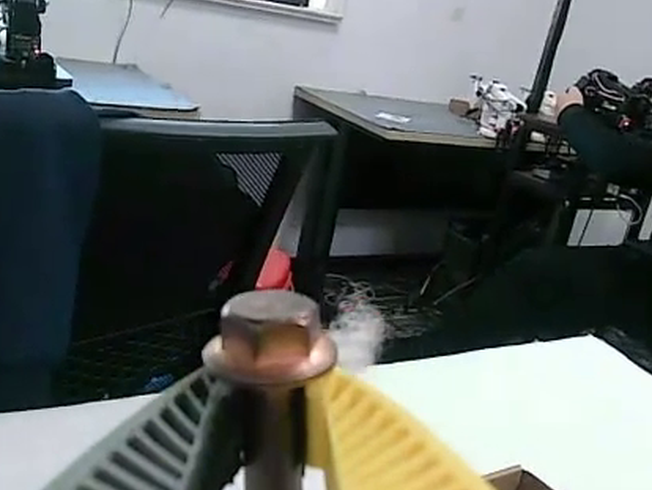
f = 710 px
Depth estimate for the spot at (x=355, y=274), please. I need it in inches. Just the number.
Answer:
105.0
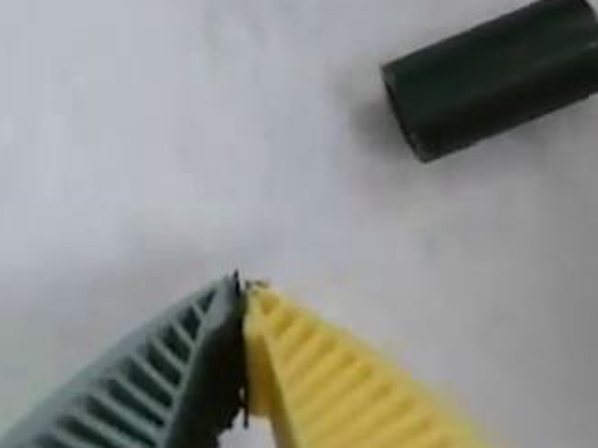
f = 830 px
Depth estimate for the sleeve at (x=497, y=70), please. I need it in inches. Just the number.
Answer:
5.2
